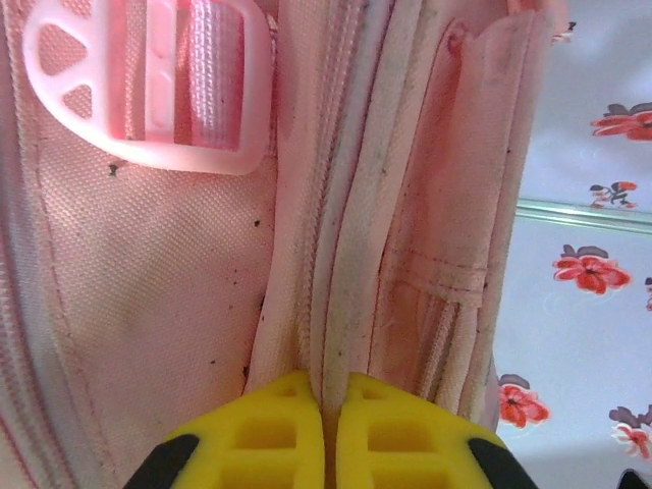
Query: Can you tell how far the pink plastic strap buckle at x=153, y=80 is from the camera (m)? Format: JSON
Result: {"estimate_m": 0.072}
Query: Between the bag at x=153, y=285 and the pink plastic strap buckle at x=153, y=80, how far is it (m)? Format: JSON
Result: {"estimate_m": 0.043}
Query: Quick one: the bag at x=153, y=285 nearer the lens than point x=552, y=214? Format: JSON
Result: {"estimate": true}
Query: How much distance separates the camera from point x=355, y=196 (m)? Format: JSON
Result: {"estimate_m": 0.072}
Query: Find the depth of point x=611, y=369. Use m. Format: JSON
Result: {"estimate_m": 0.671}
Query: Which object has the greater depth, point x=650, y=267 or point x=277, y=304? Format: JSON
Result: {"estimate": "point x=650, y=267"}
